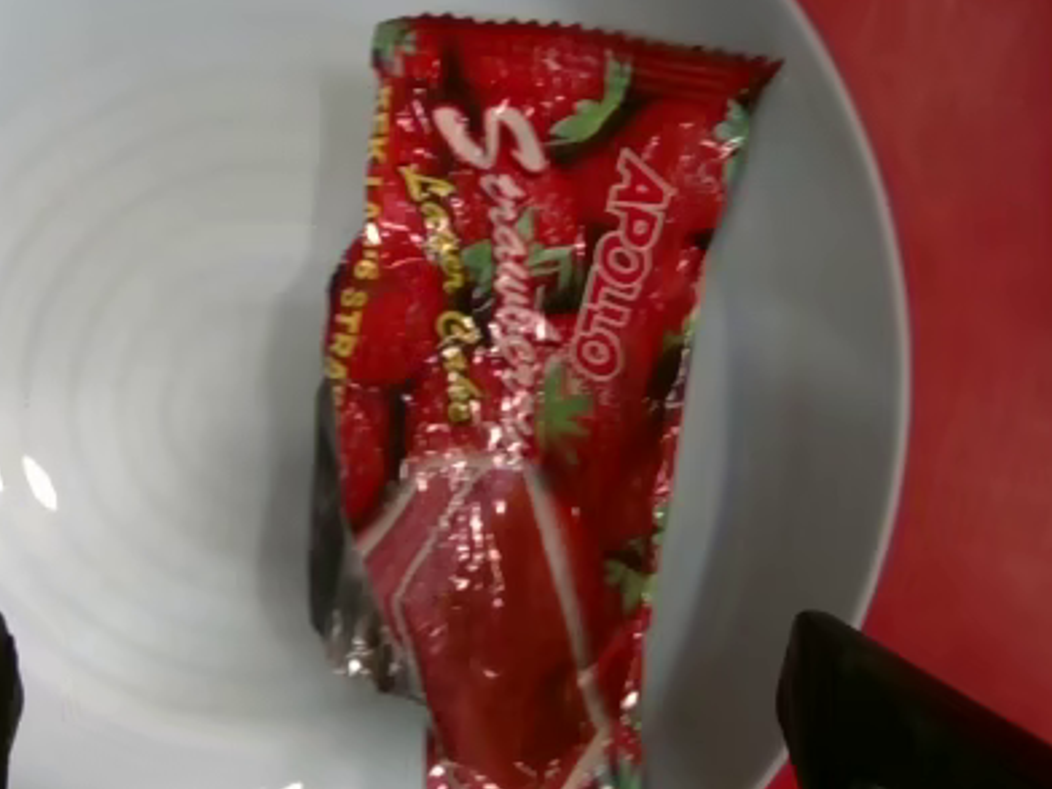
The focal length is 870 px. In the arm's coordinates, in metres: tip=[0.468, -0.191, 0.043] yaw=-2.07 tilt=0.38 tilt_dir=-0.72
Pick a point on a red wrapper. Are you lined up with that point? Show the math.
Red wrapper: at (527, 430)
Going straight down, the gripper lands at: (384, 578)
Offset right in the image ≈ 0.020 m
Offset up in the image ≈ 0.020 m
Image right, in the arm's axes = (cos(yaw), sin(yaw)) = (cos(-2.07), sin(-2.07)) = (-0.479, -0.878)
Image up, in the arm's axes = (-sin(yaw), cos(yaw)) = (0.878, -0.479)
Move = offset right · image right + offset up · image up = 0.020 · (-0.479, -0.878) + 0.020 · (0.878, -0.479) = (0.008, -0.027) m
New position = tip + move = (0.468, -0.191) + (0.008, -0.027) = (0.476, -0.218) m
Distance to move = √(0.008² + (-0.027)²) = 0.028 m
Lined up (within 0.02 m)? 0.028 ≥ 0.02, so no
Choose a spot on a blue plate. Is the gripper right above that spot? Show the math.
Blue plate: at (33, 267)
Going straight down, the gripper lands at: (384, 578)
Offset right in the image ≈ -0.052 m
Offset up in the image ≈ 0.042 m
Image right, in the arm's axes = (cos(yaw), sin(yaw)) = (cos(-2.07), sin(-2.07)) = (-0.479, -0.878)
Image up, in the arm's axes = (-sin(yaw), cos(yaw)) = (0.878, -0.479)
Move = offset right · image right + offset up · image up = -0.052 · (-0.479, -0.878) + 0.042 · (0.878, -0.479) = (0.062, 0.026) m
New position = tip + move = (0.468, -0.191) + (0.062, 0.026) = (0.530, -0.165) m
Distance to move = √(0.062² + 0.026²) = 0.067 m
Lined up (within 0.02 m)? 0.067 ≥ 0.02, so no
